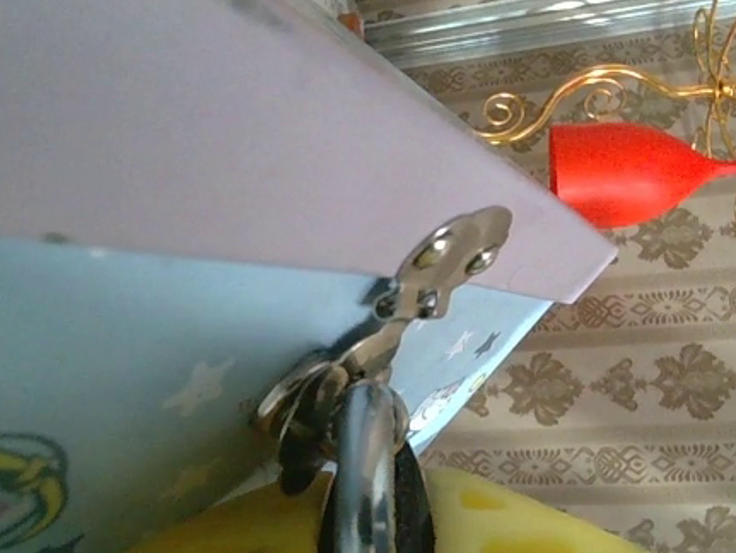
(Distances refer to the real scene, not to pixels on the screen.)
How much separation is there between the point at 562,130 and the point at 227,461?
45.9 cm

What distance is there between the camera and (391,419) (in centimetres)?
7.3

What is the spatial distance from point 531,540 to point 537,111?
689 millimetres

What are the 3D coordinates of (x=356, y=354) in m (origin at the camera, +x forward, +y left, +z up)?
(0.081, 0.001, -0.009)

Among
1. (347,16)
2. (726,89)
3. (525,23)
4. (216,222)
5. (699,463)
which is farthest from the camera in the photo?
(525,23)

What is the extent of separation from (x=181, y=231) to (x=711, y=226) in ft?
2.217

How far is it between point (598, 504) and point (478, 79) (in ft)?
1.502

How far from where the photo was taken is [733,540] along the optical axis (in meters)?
0.554

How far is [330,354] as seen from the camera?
3.19 inches

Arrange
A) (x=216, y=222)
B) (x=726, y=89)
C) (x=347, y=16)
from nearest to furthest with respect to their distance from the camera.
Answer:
(x=216, y=222)
(x=726, y=89)
(x=347, y=16)

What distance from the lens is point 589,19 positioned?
2.336 feet

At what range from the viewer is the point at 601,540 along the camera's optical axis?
2.83 inches

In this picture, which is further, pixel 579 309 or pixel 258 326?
pixel 579 309

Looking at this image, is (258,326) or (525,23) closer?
(258,326)

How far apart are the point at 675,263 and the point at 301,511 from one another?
24.74 inches

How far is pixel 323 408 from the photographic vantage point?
3.21 inches

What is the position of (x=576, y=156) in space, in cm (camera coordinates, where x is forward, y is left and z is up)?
(47.2, -14.8, 8.6)

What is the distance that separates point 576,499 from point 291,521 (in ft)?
1.892

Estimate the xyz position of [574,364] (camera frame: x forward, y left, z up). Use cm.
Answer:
(62.8, -19.5, -8.3)

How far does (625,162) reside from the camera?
1.522 ft

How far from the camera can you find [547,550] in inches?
2.84

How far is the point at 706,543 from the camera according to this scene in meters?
0.559

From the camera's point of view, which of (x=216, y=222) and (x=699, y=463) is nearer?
(x=216, y=222)
